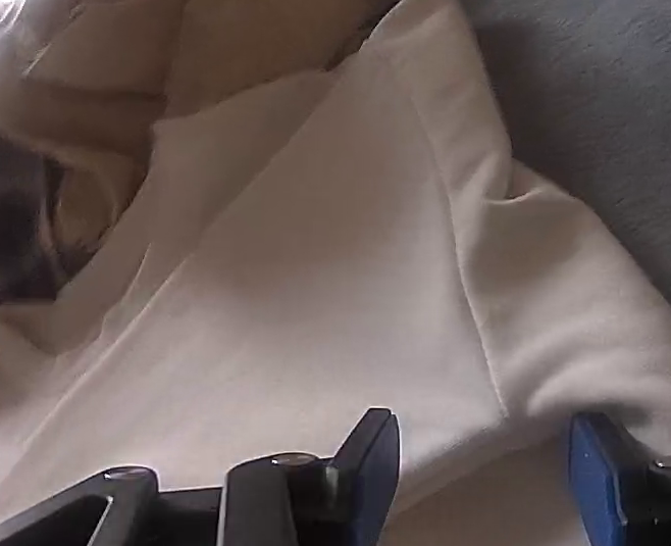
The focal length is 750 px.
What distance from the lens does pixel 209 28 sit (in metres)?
0.363

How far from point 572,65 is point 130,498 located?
0.216 m

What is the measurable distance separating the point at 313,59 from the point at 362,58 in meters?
0.029

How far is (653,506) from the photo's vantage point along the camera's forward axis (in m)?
0.086

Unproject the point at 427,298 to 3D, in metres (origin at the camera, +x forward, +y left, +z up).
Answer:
(0.203, -0.025, -0.007)

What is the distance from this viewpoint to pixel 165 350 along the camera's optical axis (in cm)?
32.1

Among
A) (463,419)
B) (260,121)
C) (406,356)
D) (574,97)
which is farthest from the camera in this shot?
(260,121)

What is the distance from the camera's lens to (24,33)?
1.181 ft

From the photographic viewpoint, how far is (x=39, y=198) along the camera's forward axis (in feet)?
1.383

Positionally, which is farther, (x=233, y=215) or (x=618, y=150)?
(x=233, y=215)

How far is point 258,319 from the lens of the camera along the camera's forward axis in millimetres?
282

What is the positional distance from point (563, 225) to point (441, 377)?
0.155 ft

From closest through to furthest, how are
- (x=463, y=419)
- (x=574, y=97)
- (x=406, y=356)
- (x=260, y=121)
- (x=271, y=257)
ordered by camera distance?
(x=463, y=419) < (x=406, y=356) < (x=574, y=97) < (x=271, y=257) < (x=260, y=121)

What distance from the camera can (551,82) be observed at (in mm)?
251

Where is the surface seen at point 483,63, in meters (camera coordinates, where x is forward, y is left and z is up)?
(0.288, -0.057, 0.082)

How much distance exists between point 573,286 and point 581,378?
0.083 ft

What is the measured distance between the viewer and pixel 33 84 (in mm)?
387

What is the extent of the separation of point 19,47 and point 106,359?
171 millimetres

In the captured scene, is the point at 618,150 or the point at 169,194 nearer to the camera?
the point at 618,150

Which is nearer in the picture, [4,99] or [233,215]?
[233,215]

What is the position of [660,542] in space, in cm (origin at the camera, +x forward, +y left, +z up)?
(8.6, -4.0, -3.5)

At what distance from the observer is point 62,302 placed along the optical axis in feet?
1.360

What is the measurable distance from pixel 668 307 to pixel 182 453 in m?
0.161
